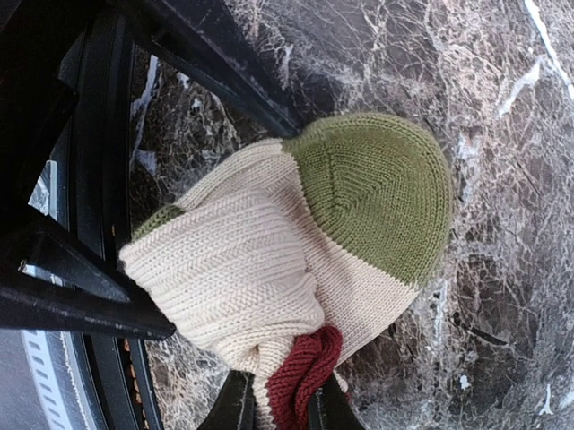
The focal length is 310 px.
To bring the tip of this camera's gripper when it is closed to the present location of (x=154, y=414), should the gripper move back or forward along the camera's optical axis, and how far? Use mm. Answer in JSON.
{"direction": "forward", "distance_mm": 33}

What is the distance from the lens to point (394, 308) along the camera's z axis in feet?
0.305

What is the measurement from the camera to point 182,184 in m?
0.120

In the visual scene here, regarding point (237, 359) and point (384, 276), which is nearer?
point (237, 359)

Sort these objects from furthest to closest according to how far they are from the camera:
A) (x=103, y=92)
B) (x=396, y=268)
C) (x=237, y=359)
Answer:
(x=103, y=92)
(x=396, y=268)
(x=237, y=359)

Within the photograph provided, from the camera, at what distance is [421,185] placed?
0.290ft

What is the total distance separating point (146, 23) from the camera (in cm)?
7.5

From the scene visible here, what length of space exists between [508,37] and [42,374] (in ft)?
1.056

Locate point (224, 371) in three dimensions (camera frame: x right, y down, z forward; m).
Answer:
(-0.022, 0.064, 0.114)

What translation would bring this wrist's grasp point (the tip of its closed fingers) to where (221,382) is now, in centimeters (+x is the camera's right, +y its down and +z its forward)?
(-2.5, 1.9, 2.1)

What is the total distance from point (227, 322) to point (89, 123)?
0.135 metres

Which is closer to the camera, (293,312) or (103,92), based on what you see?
(293,312)

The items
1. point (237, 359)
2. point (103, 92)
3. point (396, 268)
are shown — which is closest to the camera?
point (237, 359)

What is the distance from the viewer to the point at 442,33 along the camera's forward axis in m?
0.091

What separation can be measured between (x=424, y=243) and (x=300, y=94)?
6.8cm

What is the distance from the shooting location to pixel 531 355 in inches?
3.17

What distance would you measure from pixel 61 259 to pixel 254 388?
81 mm

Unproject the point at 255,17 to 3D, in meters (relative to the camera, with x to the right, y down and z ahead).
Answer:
(-0.010, -0.084, 0.112)

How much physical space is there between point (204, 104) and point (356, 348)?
0.108m

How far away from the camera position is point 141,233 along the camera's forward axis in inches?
2.91

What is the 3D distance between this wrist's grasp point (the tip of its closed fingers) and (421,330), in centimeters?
5.1

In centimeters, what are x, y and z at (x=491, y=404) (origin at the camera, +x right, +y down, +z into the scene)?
(8.3, 7.4, 8.4)

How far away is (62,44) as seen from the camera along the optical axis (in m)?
0.072

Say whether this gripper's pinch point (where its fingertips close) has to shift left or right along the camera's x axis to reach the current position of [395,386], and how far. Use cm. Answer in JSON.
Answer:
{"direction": "right", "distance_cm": 4.3}

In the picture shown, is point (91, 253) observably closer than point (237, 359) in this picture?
No

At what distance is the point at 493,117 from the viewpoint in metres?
0.087

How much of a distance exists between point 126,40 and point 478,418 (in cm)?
24.2
